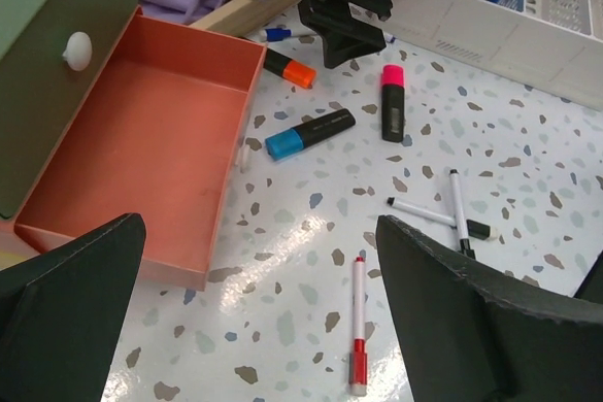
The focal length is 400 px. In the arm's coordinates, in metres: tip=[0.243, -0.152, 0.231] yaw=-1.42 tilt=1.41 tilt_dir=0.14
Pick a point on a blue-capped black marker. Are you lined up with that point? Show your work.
Blue-capped black marker: at (282, 144)
Going straight down, the gripper lands at: (242, 329)
Gap right in the picture ≈ 0.033 m
Gap up in the picture ≈ 0.174 m
Picture right, in the arm's axes = (cos(yaw), sin(yaw)) = (cos(-1.42), sin(-1.42)) = (0.150, -0.989)
Picture up, in the arm's axes = (-sin(yaw), cos(yaw)) = (0.989, 0.150)
Move = gap right × picture right + gap up × picture up = 0.033 × (0.150, -0.989) + 0.174 × (0.989, 0.150) = (0.177, -0.007) m
Target = tip + move = (0.243, -0.152) + (0.177, -0.007) = (0.420, -0.159) m
Length of the move = √(0.177² + (-0.007)²) = 0.177 m
Lined up (within 0.02 m)? 0.177 ≥ 0.02, so no
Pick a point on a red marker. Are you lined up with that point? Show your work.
Red marker: at (359, 373)
Going straight down, the gripper lands at: (242, 329)
Gap right in the picture ≈ 0.093 m
Gap up in the picture ≈ -0.033 m
Picture right, in the arm's axes = (cos(yaw), sin(yaw)) = (cos(-1.42), sin(-1.42)) = (0.150, -0.989)
Picture up, in the arm's axes = (-sin(yaw), cos(yaw)) = (0.989, 0.150)
Move = gap right × picture right + gap up × picture up = 0.093 × (0.150, -0.989) + (-0.033) × (0.989, 0.150) = (-0.019, -0.097) m
Target = tip + move = (0.243, -0.152) + (-0.019, -0.097) = (0.224, -0.249) m
Length of the move = √((-0.019)² + (-0.097)²) = 0.099 m
Lined up (within 0.02 m)? 0.099 ≥ 0.02, so no
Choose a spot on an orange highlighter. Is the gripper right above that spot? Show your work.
Orange highlighter: at (278, 64)
Going straight down, the gripper lands at: (242, 329)
Gap right in the picture ≈ 0.028 m
Gap up in the picture ≈ 0.287 m
Picture right, in the arm's axes = (cos(yaw), sin(yaw)) = (cos(-1.42), sin(-1.42)) = (0.150, -0.989)
Picture up, in the arm's axes = (-sin(yaw), cos(yaw)) = (0.989, 0.150)
Move = gap right × picture right + gap up × picture up = 0.028 × (0.150, -0.989) + 0.287 × (0.989, 0.150) = (0.288, 0.015) m
Target = tip + move = (0.243, -0.152) + (0.288, 0.015) = (0.531, -0.137) m
Length of the move = √(0.288² + 0.015²) = 0.288 m
Lined up (within 0.02 m)? 0.288 ≥ 0.02, so no
